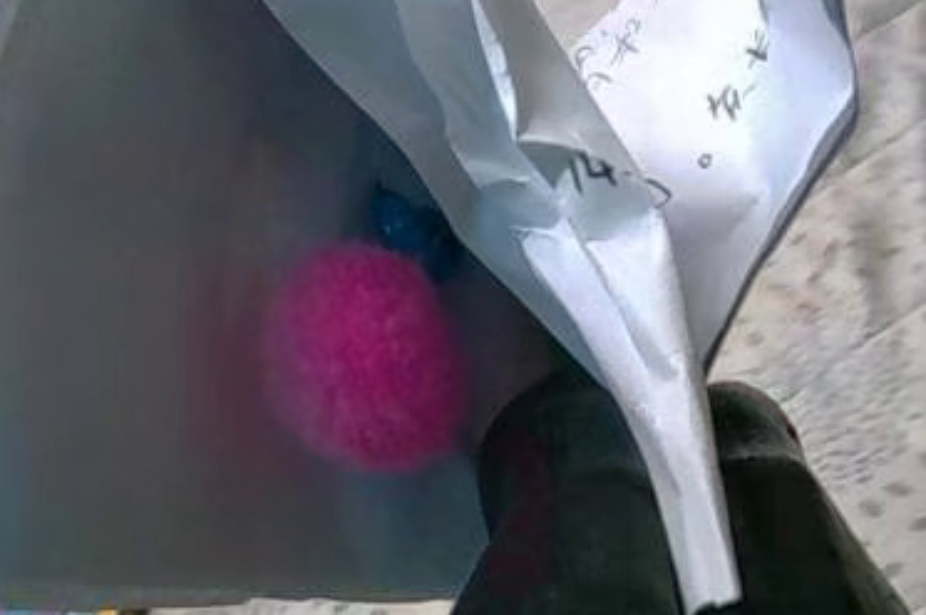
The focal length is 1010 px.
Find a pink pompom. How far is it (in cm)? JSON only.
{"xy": [361, 350], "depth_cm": 9.8}
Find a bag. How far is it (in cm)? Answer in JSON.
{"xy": [75, 417], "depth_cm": 8.3}
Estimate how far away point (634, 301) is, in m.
0.074
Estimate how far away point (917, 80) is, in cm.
50.3
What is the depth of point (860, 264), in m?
0.416
